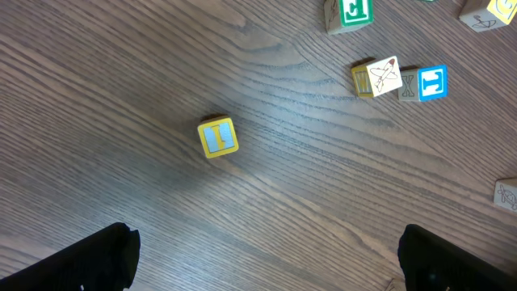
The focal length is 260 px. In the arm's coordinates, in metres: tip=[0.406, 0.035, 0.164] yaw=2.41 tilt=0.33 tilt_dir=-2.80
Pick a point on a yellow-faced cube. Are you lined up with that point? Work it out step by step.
Yellow-faced cube: pixel (216, 130)
Spot straight below the gripper: (231, 152)
Offset right in the image ~ -0.015 m
Offset up in the image ~ 0.024 m
Image right, in the arm's axes = (cos(yaw), sin(yaw)) = (cos(2.41), sin(2.41)) = (-0.744, 0.668)
Image up, in the arm's axes = (-sin(yaw), cos(yaw)) = (-0.668, -0.744)
Move = offset right * image right + offset up * image up = -0.015 * (-0.744, 0.668) + 0.024 * (-0.668, -0.744) = (-0.005, -0.028) m
Goal = tip + move = (0.406, 0.035) + (-0.005, -0.028) = (0.401, 0.007) m
Distance to move = sqrt((-0.005)**2 + (-0.028)**2) = 0.028 m
Lined up (within 0.02 m)? 0.028 >= 0.02, so no
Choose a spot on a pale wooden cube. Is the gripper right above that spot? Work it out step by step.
Pale wooden cube: pixel (505, 193)
Spot straight below the gripper: (231, 152)
Offset right in the image ~ 0.317 m
Offset up in the image ~ -0.052 m
Image right, in the arm's axes = (cos(yaw), sin(yaw)) = (cos(2.41), sin(2.41)) = (-0.744, 0.668)
Image up, in the arm's axes = (-sin(yaw), cos(yaw)) = (-0.668, -0.744)
Move = offset right * image right + offset up * image up = 0.317 * (-0.744, 0.668) + (-0.052) * (-0.668, -0.744) = (-0.201, 0.250) m
Goal = tip + move = (0.406, 0.035) + (-0.201, 0.250) = (0.205, 0.285) m
Distance to move = sqrt((-0.201)**2 + 0.250**2) = 0.321 m
Lined up (within 0.02 m)? 0.321 >= 0.02, so no
